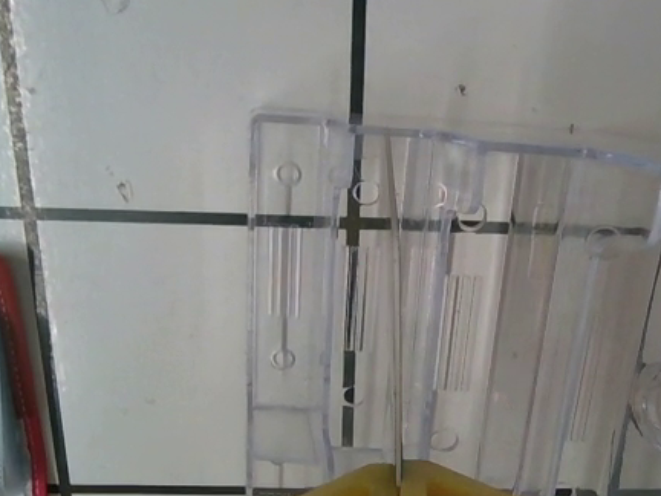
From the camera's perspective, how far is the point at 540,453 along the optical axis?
0.686 ft

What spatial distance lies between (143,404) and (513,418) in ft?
0.42

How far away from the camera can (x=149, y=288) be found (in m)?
0.20

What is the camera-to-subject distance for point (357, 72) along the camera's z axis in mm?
179

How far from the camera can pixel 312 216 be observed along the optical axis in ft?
0.63

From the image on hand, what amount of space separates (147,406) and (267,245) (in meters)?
0.07

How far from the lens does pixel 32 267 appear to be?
0.20 metres

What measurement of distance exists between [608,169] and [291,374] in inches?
4.82

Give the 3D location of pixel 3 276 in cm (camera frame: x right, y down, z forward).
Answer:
(-10.1, 0.9, 19.6)

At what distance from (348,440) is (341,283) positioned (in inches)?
2.27

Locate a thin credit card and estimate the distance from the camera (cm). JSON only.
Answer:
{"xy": [397, 326], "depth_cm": 19.8}

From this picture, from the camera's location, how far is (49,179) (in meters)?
0.19

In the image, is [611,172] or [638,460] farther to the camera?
[638,460]

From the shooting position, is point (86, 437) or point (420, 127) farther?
point (86, 437)

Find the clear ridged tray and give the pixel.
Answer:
(583, 326)

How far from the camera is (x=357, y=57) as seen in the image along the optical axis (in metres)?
0.18

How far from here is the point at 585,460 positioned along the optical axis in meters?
0.21

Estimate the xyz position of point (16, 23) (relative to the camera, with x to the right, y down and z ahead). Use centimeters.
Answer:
(-8.8, -6.3, 18.0)
